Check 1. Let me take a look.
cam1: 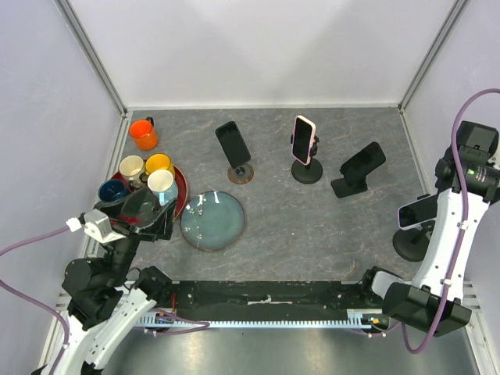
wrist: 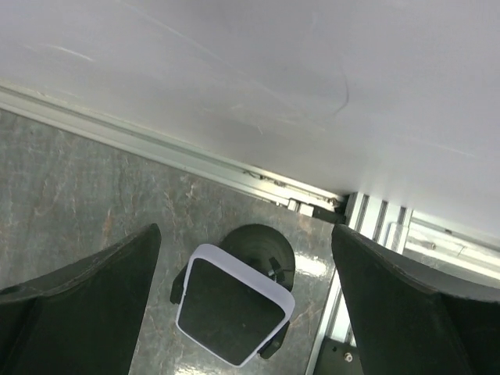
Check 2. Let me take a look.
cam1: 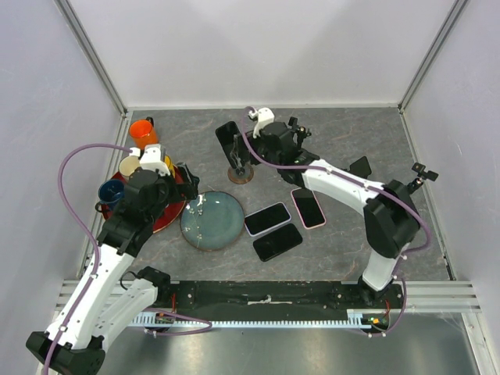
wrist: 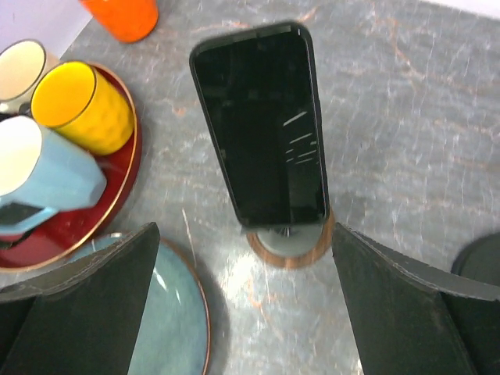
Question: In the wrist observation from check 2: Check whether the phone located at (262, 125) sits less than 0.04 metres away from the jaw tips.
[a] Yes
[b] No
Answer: b

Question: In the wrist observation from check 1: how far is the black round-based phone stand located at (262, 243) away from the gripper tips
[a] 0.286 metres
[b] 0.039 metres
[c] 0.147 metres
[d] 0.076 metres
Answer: a

